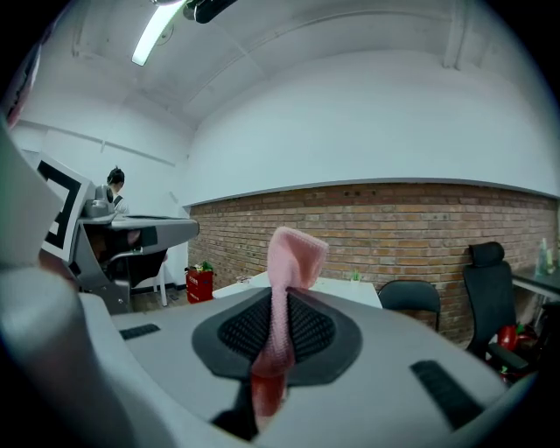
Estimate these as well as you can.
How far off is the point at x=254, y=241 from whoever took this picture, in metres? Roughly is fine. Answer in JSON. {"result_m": 1.24}
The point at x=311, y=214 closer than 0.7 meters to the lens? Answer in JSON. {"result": false}
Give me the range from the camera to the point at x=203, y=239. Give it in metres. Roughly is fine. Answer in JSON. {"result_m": 1.68}
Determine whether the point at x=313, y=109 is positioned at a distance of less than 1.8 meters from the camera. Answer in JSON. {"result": true}
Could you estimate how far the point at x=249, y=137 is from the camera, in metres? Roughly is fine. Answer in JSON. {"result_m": 1.23}
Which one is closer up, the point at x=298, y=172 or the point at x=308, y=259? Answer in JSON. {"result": "point at x=308, y=259"}
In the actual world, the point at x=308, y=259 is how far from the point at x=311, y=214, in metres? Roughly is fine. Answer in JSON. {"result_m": 0.92}
